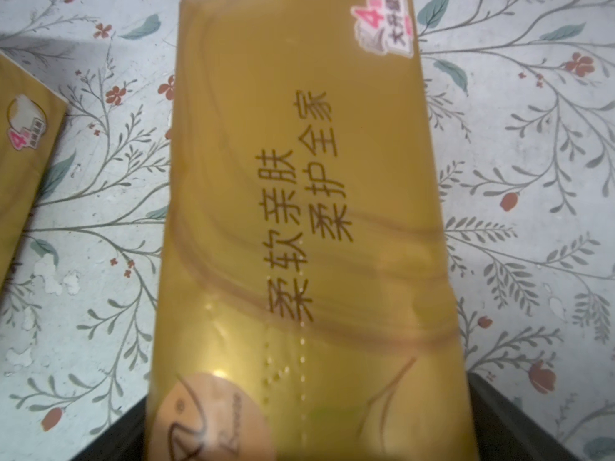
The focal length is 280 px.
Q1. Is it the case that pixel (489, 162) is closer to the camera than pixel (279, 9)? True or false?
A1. False

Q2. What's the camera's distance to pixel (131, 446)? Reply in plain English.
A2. Approximately 2.7 in.

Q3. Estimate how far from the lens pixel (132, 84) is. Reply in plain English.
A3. Around 7.3 in.

